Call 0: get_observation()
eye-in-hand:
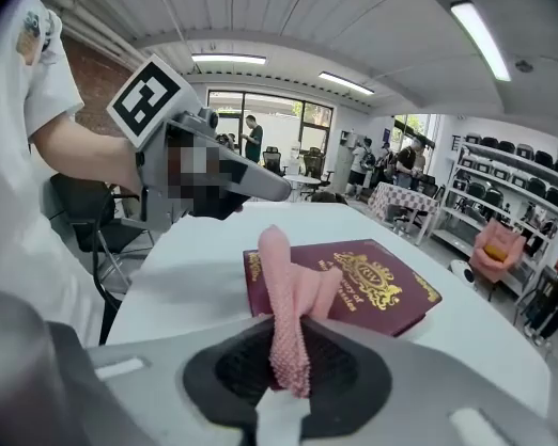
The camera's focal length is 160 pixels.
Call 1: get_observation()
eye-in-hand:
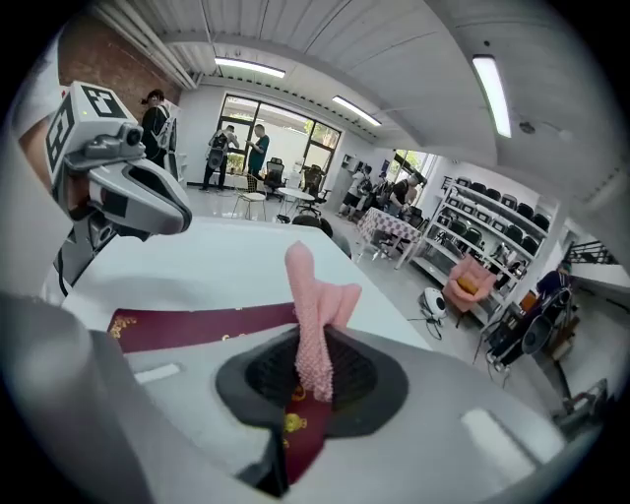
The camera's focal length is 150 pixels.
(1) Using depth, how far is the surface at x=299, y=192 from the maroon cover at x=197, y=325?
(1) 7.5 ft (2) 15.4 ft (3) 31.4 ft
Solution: 1
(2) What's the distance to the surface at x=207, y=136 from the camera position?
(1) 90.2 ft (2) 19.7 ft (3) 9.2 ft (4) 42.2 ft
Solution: 3
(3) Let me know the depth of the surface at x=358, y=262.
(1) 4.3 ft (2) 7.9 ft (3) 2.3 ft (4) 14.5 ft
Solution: 2
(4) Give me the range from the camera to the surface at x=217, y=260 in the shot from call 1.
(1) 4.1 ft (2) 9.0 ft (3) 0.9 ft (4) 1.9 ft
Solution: 3
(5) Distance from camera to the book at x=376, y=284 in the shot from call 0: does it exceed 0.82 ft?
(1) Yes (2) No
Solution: 2
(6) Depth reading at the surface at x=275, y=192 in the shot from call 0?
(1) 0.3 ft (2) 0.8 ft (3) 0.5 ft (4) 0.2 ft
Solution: 3
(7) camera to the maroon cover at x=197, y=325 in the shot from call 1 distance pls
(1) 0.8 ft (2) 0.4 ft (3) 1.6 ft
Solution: 2
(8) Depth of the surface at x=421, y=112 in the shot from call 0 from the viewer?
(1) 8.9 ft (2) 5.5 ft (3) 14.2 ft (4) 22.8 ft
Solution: 1
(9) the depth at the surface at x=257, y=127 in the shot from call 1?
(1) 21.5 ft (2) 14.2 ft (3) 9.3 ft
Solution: 3
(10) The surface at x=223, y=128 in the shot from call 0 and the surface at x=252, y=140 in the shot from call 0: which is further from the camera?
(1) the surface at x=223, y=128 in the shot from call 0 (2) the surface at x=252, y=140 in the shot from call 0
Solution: 1
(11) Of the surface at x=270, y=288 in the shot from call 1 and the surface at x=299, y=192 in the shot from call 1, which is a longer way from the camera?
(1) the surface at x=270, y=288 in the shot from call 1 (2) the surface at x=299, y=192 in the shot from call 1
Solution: 2
